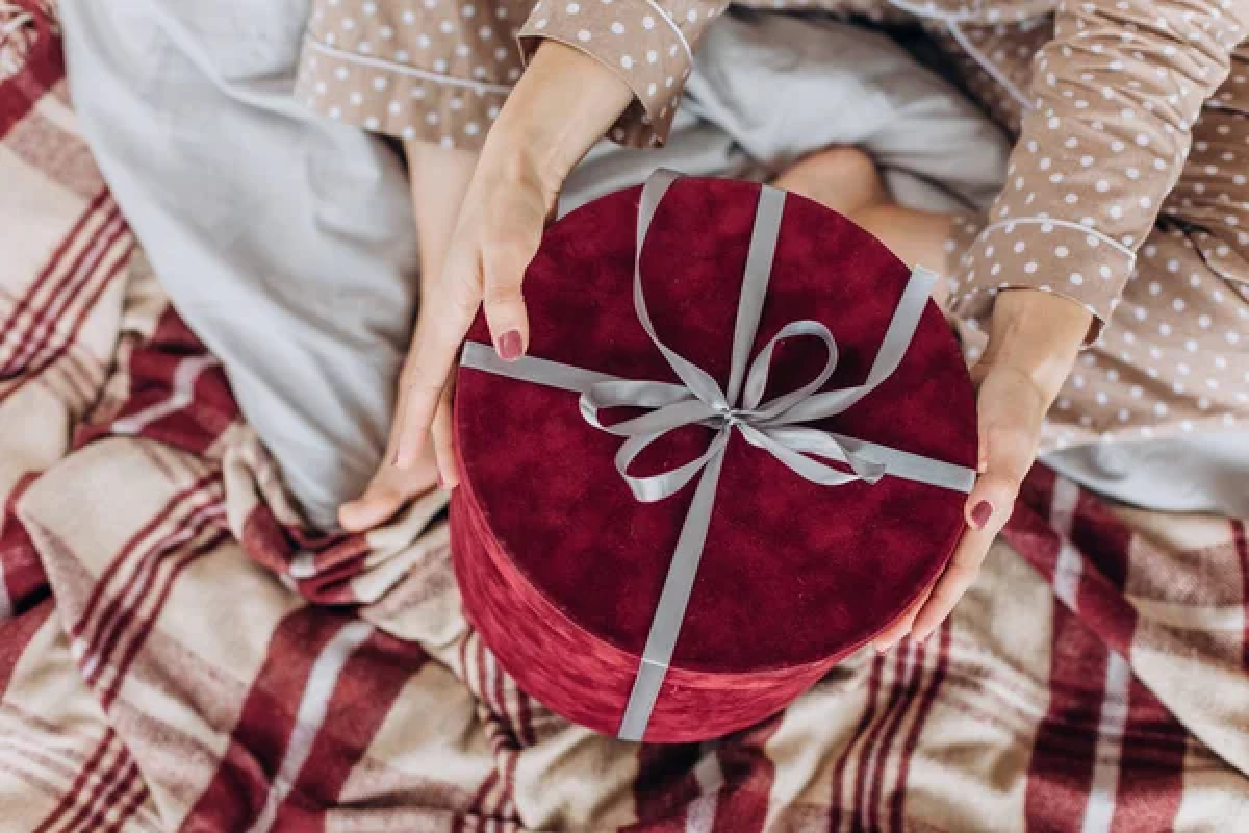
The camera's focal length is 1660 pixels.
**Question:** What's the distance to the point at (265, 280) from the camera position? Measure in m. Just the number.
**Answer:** 0.997

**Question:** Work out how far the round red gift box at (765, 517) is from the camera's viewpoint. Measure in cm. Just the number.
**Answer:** 75.4

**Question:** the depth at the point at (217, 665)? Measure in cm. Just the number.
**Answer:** 94.2

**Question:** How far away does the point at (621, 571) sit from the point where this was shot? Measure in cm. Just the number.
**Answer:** 73.8

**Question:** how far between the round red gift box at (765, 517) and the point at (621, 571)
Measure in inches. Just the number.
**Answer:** 2.8

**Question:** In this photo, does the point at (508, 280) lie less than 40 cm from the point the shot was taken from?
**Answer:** No

